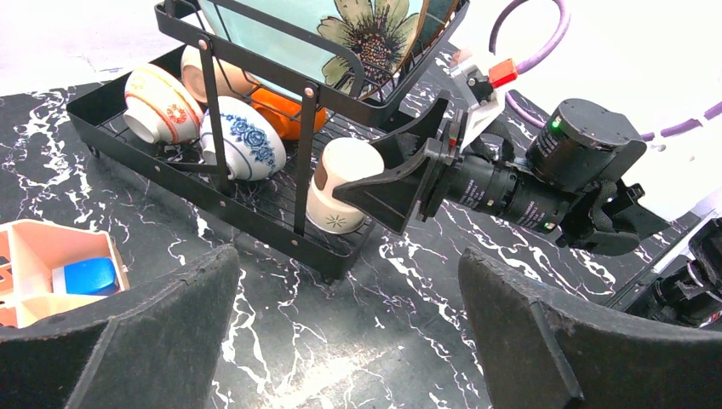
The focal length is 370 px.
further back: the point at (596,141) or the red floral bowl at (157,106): red floral bowl at (157,106)
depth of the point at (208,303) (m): 0.117
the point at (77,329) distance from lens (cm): 6.3
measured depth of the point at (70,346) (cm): 6.0
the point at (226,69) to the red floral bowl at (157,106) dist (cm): 11.5
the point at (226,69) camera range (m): 0.515
